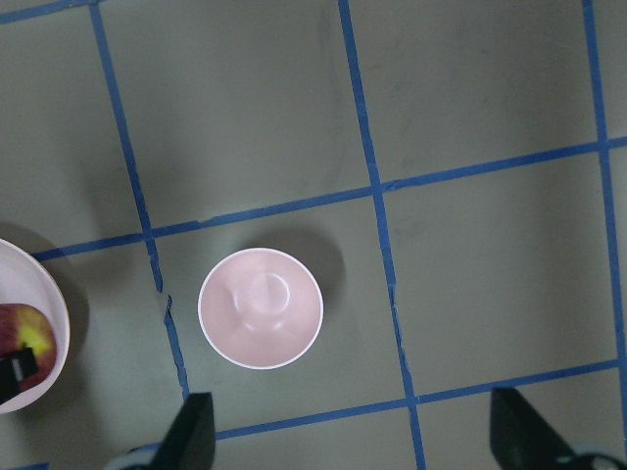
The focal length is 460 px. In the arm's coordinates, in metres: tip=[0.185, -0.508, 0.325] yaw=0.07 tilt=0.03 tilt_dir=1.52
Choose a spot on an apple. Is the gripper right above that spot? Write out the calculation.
Apple: at (24, 327)
Where the gripper would land: (328, 268)
Offset right in the image ≈ -0.264 m
Offset up in the image ≈ -0.033 m
Image right, in the arm's axes = (cos(yaw), sin(yaw)) = (cos(0.07), sin(0.07)) = (0.998, 0.070)
Image up, in the arm's axes = (-sin(yaw), cos(yaw)) = (-0.070, 0.998)
Move = offset right · image right + offset up · image up = -0.264 · (0.998, 0.070) + (-0.033) · (-0.070, 0.998) = (-0.261, -0.051) m
New position = tip + move = (0.185, -0.508) + (-0.261, -0.051) = (-0.076, -0.559) m
Distance to move = √((-0.261)² + (-0.051)²) = 0.266 m
Lined up (within 0.02 m)? 0.266 ≥ 0.02, so no
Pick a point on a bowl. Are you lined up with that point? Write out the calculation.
Bowl: at (260, 299)
Where the gripper would land: (328, 268)
Offset right in the image ≈ -0.072 m
Offset up in the image ≈ -0.031 m
Image right, in the arm's axes = (cos(yaw), sin(yaw)) = (cos(0.07), sin(0.07)) = (0.998, 0.070)
Image up, in the arm's axes = (-sin(yaw), cos(yaw)) = (-0.070, 0.998)
Move = offset right · image right + offset up · image up = -0.072 · (0.998, 0.070) + (-0.031) · (-0.070, 0.998) = (-0.070, -0.036) m
New position = tip + move = (0.185, -0.508) + (-0.070, -0.036) = (0.115, -0.544) m
Distance to move = √((-0.070)² + (-0.036)²) = 0.079 m
Lined up (within 0.02 m)? 0.079 ≥ 0.02, so no
